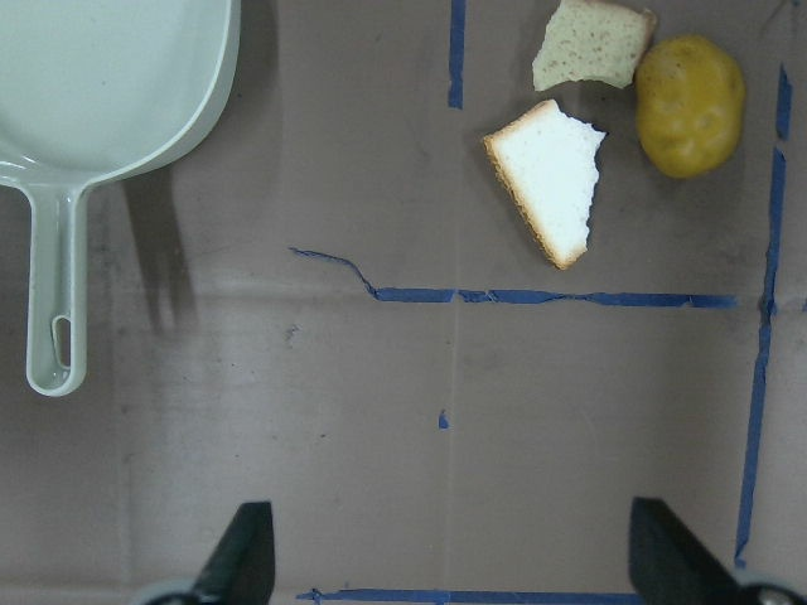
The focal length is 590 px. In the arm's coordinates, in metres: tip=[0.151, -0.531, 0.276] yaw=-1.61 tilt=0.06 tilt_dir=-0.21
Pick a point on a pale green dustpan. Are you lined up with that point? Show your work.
Pale green dustpan: at (100, 74)
Spot straight below the gripper: (419, 358)
Error right in the image ≈ -0.221 m
Error up in the image ≈ 0.208 m
Image right, in the arm's axes = (cos(yaw), sin(yaw)) = (cos(-1.61), sin(-1.61)) = (-0.039, -0.999)
Image up, in the arm's axes = (-sin(yaw), cos(yaw)) = (0.999, -0.039)
Move = error right × image right + error up × image up = -0.221 × (-0.039, -0.999) + 0.208 × (0.999, -0.039) = (0.216, 0.213) m
Goal = tip + move = (0.151, -0.531) + (0.216, 0.213) = (0.367, -0.318) m
Distance to move = √(0.216² + 0.213²) = 0.303 m
Lined up (within 0.02 m)? 0.303 ≥ 0.02, so no
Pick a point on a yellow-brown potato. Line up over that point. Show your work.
Yellow-brown potato: at (690, 106)
Spot straight below the gripper: (419, 358)
Error right in the image ≈ 0.177 m
Error up in the image ≈ 0.169 m
Image right, in the arm's axes = (cos(yaw), sin(yaw)) = (cos(-1.61), sin(-1.61)) = (-0.039, -0.999)
Image up, in the arm's axes = (-sin(yaw), cos(yaw)) = (0.999, -0.039)
Move = error right × image right + error up × image up = 0.177 × (-0.039, -0.999) + 0.169 × (0.999, -0.039) = (0.162, -0.183) m
Goal = tip + move = (0.151, -0.531) + (0.162, -0.183) = (0.313, -0.714) m
Distance to move = √(0.162² + (-0.183)²) = 0.244 m
Lined up before the move (within 0.02 m)? 0.244 ≥ 0.02, so no
